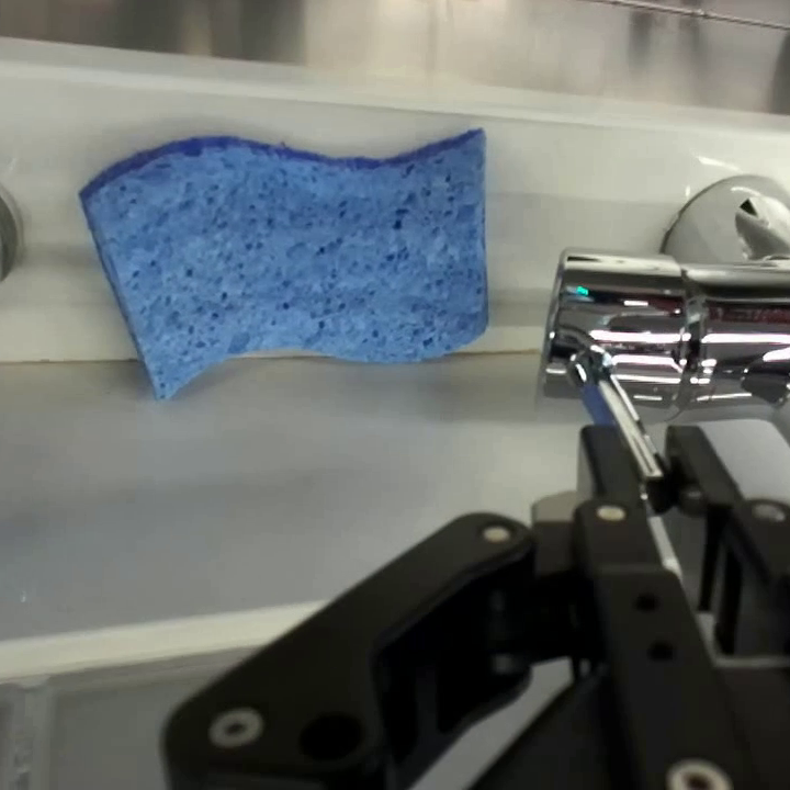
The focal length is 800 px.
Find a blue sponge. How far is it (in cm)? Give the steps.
Pixel: (303, 251)
Edge pixels: (108, 279), (485, 222)
Size in the image = √((485 − 108)² + (279 − 222)²) = 381 px
Physical size ≈ 10.4 cm
Distance = focal length × physical size / size in the image = 800 × 10.4 / 381 = 21.8 cm
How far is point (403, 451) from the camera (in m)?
0.250
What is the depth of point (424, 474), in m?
0.244
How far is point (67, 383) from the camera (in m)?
0.243
